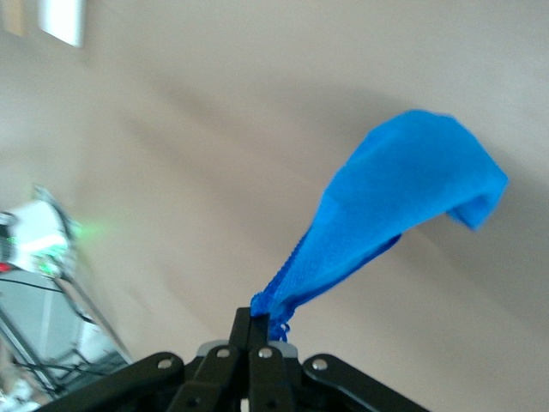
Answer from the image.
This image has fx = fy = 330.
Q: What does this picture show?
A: A black robot gripper holds up a blue cloth by one end in front of a plain pale surface, with some blurry equipment at the left.
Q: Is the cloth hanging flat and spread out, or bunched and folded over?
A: Bunched and folded over
Q: Give me the range from the camera to the spot at pixel (393,57). (in mm) No need to be exact.
A: 387 mm.
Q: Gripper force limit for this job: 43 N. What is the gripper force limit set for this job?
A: The gripper force limit is 43 N.
Q: whether the bright blue towel at (402,206) is farther from the viewer than the spot at pixel (327,128)
A: Nope.
Q: Compute the depth of the spot at pixel (16,59) in camera coordinates. (in mm) No need to be exact.
A: 842 mm.
Q: Let me know the depth of the spot at pixel (215,178). (in mm) No need to be exact.
A: 574 mm.
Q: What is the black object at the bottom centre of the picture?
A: A robot gripper
